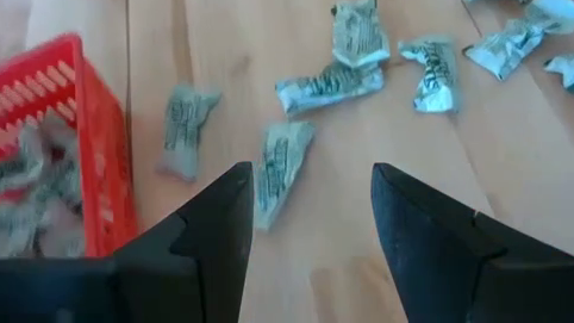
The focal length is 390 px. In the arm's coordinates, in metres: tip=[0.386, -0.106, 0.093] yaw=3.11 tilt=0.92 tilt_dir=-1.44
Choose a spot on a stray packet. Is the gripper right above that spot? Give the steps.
Stray packet: at (556, 17)
Going straight down, the gripper lands at: (338, 247)
Error right in the picture ≈ 0.121 m
Error up in the picture ≈ 0.102 m
Picture right, in the arm's axes = (cos(yaw), sin(yaw)) = (cos(3.11), sin(3.11)) = (-1.000, 0.032)
Picture up, in the arm's axes = (-sin(yaw), cos(yaw)) = (-0.032, -1.000)
Move = error right × picture right + error up × picture up = 0.121 × (-1.000, 0.032) + 0.102 × (-0.032, -1.000) = (-0.124, -0.098) m
New position = tip + move = (0.386, -0.106) + (-0.124, -0.098) = (0.262, -0.204) m
Distance to move = √((-0.124)² + (-0.098)²) = 0.158 m
Lined up (within 0.02 m)? 0.158 ≥ 0.02, so no
